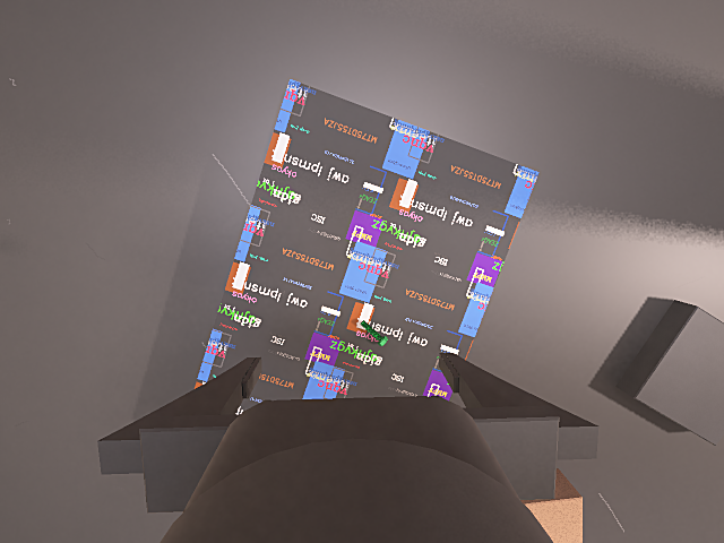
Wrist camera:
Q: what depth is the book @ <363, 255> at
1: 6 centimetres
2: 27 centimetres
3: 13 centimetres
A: 2
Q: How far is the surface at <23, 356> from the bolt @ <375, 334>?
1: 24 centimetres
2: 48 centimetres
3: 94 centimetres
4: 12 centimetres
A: 1
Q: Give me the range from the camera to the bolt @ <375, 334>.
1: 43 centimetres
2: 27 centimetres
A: 2
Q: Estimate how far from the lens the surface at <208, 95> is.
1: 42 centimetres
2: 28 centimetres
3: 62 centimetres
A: 2
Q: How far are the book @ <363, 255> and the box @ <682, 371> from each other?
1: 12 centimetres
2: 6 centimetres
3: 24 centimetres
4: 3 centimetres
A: 3
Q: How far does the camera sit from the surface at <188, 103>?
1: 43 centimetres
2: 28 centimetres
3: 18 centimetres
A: 2
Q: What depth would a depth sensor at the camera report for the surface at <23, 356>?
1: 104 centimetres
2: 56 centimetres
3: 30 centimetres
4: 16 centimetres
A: 3
